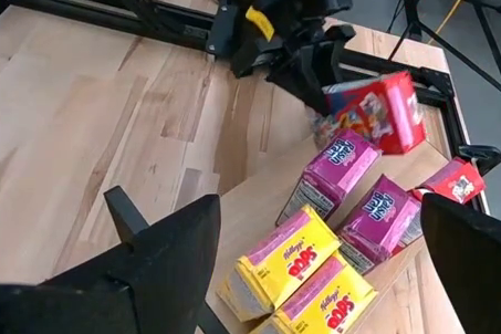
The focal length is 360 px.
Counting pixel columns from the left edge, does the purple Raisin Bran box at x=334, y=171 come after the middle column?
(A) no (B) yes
(B)

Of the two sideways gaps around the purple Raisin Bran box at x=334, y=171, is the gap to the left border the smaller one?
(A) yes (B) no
(B)

